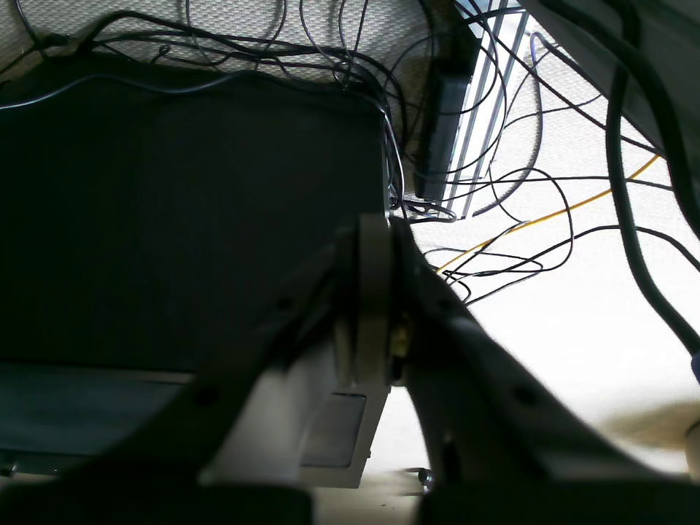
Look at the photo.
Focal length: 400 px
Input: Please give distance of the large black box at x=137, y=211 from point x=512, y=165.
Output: 533mm
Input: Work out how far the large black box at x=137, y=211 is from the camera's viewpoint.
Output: 402mm
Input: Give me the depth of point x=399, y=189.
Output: 667mm
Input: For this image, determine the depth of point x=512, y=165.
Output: 627mm
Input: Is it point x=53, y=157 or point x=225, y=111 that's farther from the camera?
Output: Point x=225, y=111
